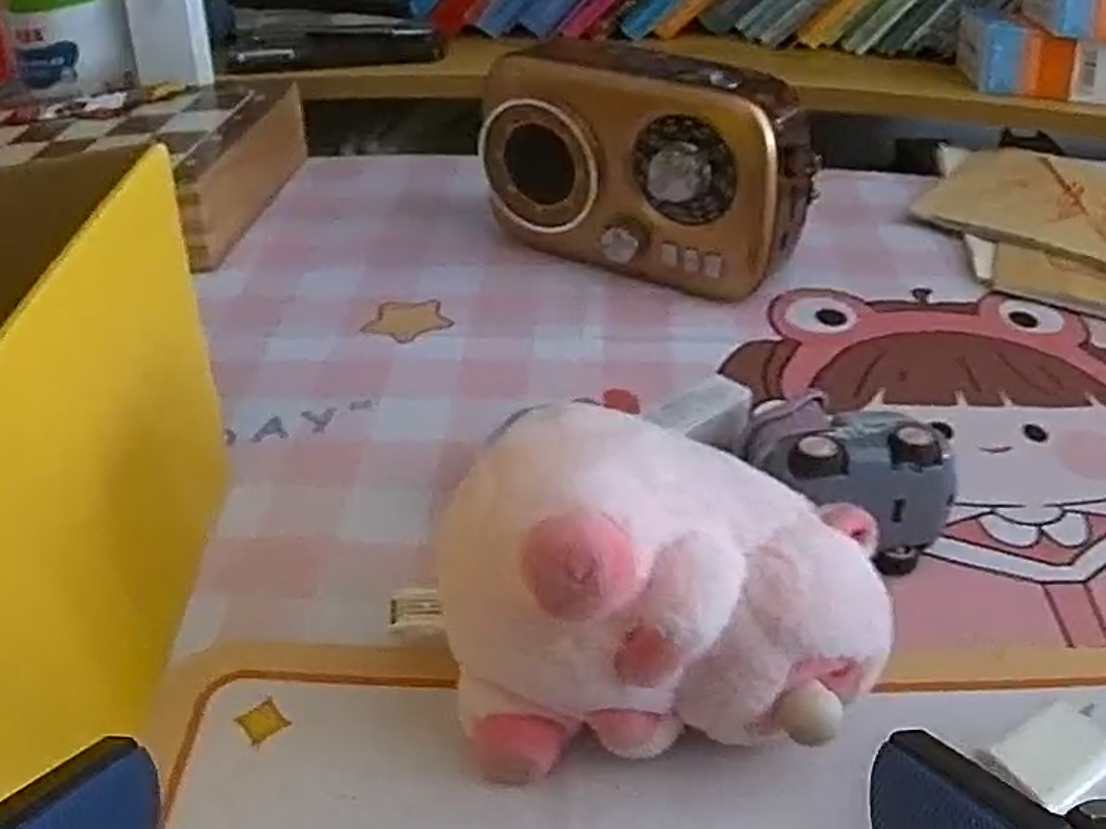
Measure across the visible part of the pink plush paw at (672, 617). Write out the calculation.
Physical span ≈ 3.6 cm
Edges: (628, 687), (720, 543)
Span in pixels = √((720 - 628)² + (687 - 543)²) = 171 px
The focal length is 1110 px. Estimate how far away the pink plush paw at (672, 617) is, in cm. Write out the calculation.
Distance from the camera = focal length · physical span / span in pixels = 1110 · 3.6 / 171 = 23.4 cm
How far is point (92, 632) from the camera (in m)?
0.24
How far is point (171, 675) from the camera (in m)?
0.29
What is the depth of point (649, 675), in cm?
23.2
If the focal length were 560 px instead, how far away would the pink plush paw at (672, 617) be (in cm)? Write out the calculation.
Distance from the camera = focal length · physical span / span in pixels = 560 · 3.6 / 171 = 11.8 cm
